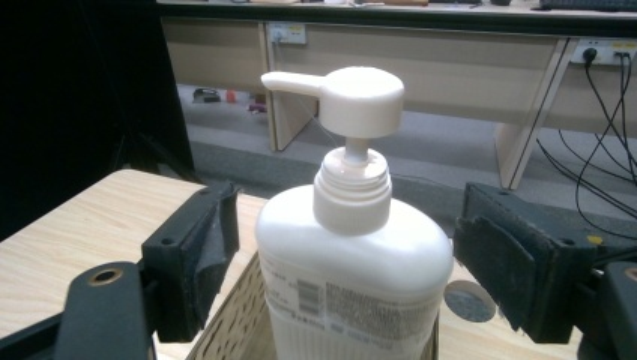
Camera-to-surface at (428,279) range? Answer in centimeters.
13.9 centimeters
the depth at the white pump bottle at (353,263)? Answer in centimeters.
14.1 centimeters
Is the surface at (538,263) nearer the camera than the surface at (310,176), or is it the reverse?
the surface at (538,263)
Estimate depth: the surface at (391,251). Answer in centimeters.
14.1 centimeters
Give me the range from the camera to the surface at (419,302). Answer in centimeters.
14.2 centimeters
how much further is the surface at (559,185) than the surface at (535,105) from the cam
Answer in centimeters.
25.8 centimeters
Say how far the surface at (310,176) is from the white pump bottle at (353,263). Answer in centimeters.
150.5 centimeters
